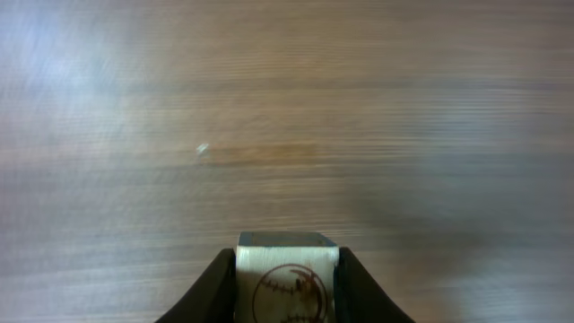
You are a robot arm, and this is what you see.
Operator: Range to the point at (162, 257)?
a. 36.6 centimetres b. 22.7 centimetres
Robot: b
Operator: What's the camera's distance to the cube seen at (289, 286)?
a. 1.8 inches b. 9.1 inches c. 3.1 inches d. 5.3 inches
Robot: c
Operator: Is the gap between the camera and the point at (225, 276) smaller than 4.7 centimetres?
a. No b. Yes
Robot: a
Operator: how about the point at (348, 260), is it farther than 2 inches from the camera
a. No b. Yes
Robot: b
